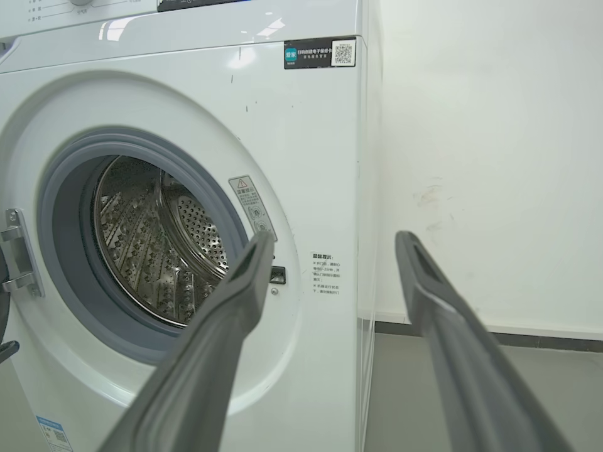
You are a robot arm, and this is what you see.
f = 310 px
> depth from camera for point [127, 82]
Looks like 14.2in.
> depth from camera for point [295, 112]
Looks like 11.9in.
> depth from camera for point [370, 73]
Looks like 14.3in.
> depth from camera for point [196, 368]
Looks like 2.6in.
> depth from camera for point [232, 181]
Looks like 14.3in.
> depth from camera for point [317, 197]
Looks like 12.6in.
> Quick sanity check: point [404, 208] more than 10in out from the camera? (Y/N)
Y.
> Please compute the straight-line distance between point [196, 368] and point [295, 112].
Close to 10.8in.
